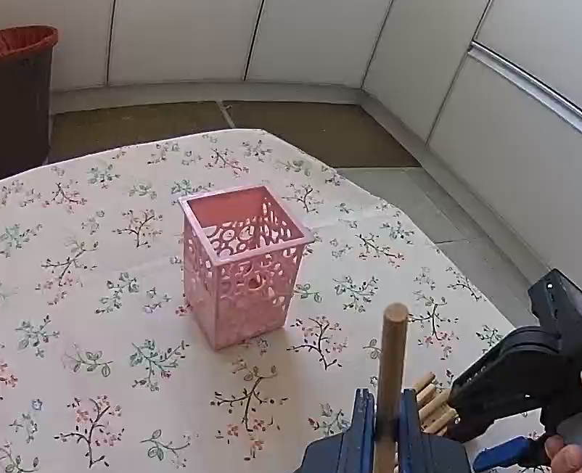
The picture puts pixel <107, 262> at a depth of 0.401 m.
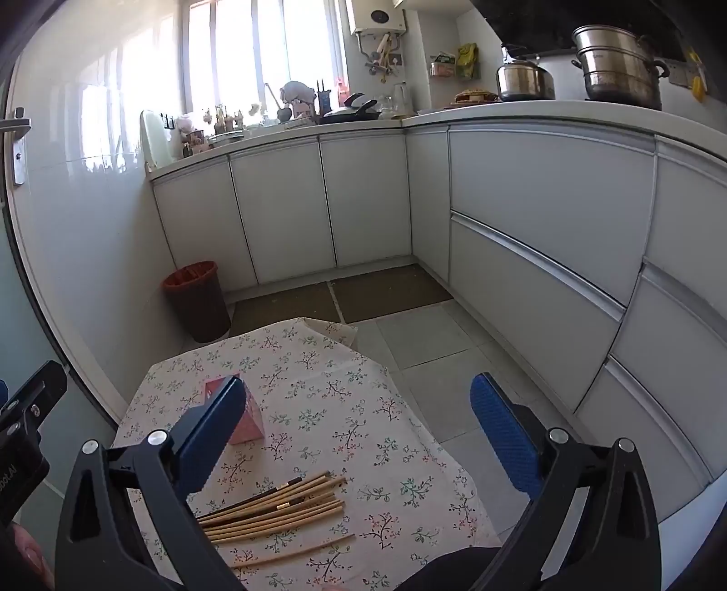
The picture puts pixel <351, 76> at a depth of 1.350 m.
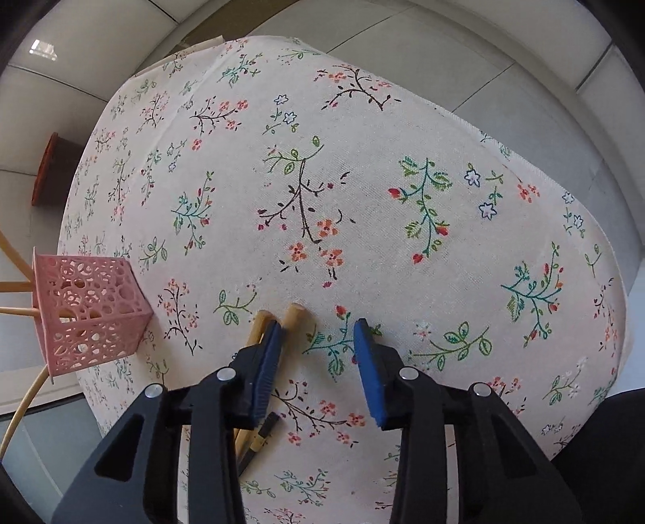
The picture puts pixel <257, 309> at a depth of 0.140 m.
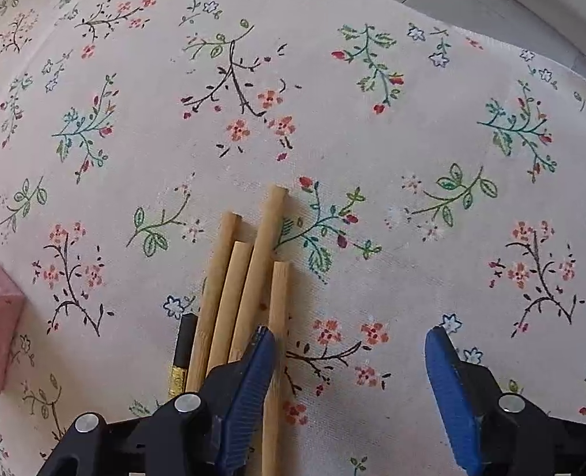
The picture puts pixel <438, 121> at a depth of 0.146 m.
